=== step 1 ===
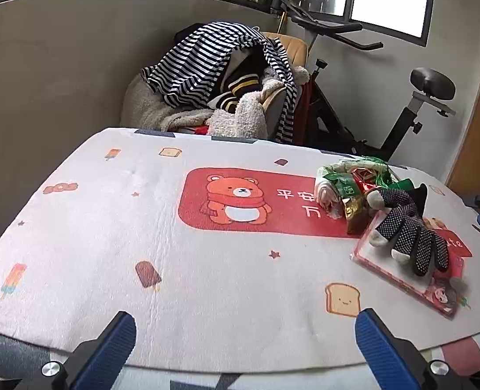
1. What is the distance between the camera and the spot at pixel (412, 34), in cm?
Estimated at 108.9 cm.
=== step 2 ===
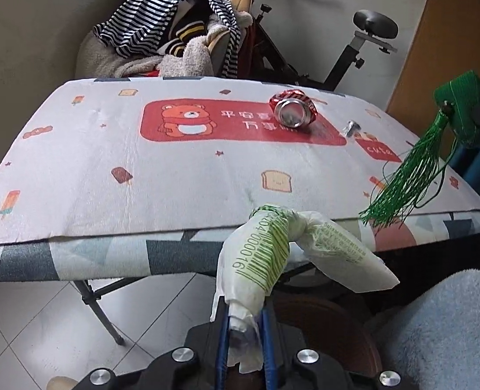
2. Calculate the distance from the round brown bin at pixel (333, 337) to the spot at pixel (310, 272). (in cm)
Looks like 21.7 cm.
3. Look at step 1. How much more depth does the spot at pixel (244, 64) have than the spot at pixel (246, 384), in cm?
I'd say 67.9 cm.
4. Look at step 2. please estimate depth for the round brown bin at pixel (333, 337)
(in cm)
Roughly 40.9 cm from the viewpoint.
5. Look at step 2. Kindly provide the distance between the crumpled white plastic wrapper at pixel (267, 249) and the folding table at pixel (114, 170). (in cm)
It's about 27.0 cm.
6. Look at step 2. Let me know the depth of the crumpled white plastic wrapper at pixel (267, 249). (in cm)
The camera is 13.7 cm from the crumpled white plastic wrapper at pixel (267, 249).
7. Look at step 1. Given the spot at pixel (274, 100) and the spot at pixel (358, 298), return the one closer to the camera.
The spot at pixel (358, 298) sits closer.
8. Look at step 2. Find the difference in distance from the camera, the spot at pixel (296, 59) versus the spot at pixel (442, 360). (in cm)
Looks like 116.1 cm.
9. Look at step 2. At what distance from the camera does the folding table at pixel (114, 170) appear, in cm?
Depth: 32.8 cm.
